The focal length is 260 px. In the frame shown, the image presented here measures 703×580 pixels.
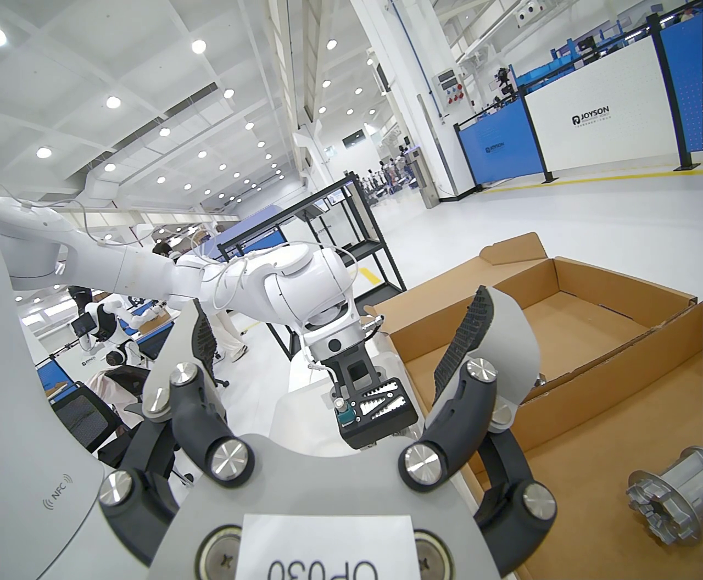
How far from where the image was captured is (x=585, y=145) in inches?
102.83

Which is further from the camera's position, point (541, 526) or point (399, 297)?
point (399, 297)

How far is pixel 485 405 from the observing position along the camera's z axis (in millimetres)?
72

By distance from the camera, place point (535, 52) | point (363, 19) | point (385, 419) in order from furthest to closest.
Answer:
point (535, 52) → point (363, 19) → point (385, 419)

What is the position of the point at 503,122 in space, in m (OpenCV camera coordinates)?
(2.162, -2.110, 3.314)

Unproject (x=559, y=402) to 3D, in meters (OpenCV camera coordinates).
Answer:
(0.223, 0.118, 0.255)

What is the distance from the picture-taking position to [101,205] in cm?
500.3

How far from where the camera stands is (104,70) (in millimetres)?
2969

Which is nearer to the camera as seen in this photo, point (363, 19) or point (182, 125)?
point (363, 19)

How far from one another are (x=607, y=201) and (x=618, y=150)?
88.8 centimetres

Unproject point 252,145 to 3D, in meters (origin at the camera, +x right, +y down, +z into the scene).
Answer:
(-1.862, -3.020, 5.806)

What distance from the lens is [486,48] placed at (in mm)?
4433

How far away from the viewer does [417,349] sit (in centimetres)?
48.1

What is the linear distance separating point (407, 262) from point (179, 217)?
5.257 metres

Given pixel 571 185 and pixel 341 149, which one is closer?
pixel 571 185

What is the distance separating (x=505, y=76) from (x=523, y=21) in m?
1.073

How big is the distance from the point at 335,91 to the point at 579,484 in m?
6.822

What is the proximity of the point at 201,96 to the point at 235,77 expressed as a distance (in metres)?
0.671

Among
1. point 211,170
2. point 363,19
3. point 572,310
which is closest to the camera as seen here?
point 572,310

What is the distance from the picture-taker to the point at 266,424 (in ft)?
5.717

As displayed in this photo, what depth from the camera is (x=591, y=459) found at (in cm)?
23.1

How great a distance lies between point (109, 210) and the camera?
16.762 ft

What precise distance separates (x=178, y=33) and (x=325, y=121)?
3.154m
